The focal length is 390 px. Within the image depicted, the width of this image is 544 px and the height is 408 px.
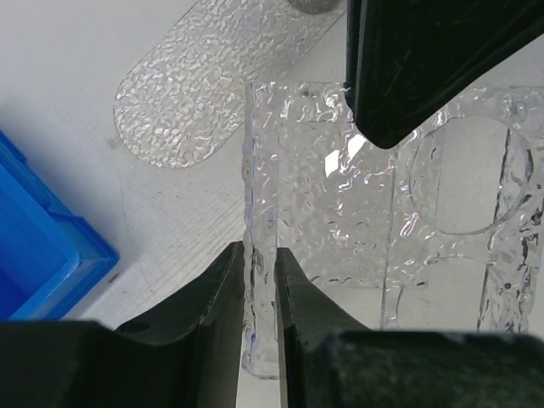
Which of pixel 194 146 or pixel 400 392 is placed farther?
pixel 194 146

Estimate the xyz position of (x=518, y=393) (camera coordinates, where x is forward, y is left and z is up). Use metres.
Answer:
(0.030, -0.019, -0.015)

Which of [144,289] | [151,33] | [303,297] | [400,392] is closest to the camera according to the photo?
[400,392]

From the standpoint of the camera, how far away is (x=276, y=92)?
4.59 inches

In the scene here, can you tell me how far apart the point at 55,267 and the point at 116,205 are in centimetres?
7.9

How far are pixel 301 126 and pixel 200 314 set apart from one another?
65 mm

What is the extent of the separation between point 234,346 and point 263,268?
0.027 m

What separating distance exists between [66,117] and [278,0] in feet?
0.784

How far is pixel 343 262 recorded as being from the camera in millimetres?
134

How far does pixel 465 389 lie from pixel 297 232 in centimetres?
10.1

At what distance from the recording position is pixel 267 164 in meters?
0.122

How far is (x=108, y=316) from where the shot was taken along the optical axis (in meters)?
0.357

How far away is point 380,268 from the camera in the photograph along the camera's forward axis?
0.131m

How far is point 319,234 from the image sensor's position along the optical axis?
5.20 inches

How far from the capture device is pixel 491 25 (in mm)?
87

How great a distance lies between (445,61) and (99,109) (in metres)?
0.360

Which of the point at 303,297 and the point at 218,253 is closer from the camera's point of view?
the point at 303,297

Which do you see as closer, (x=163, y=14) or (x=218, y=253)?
(x=218, y=253)

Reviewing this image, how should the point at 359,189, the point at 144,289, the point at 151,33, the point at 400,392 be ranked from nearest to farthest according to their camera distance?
the point at 400,392
the point at 359,189
the point at 144,289
the point at 151,33

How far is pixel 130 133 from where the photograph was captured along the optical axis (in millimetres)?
376

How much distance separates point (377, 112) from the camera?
3.96 inches

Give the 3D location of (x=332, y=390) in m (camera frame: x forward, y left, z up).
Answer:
(0.031, -0.005, -0.015)

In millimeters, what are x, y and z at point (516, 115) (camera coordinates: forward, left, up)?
(119, -75, 27)
